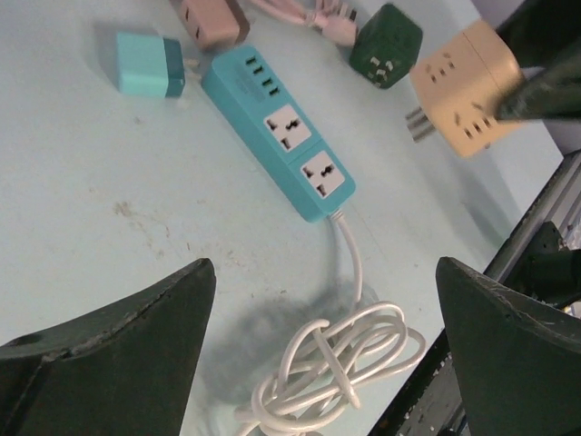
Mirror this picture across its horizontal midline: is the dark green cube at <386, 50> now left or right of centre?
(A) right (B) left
A
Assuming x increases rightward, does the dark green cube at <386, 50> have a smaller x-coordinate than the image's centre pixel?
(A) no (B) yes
A
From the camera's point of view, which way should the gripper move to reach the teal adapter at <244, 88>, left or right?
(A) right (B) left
B
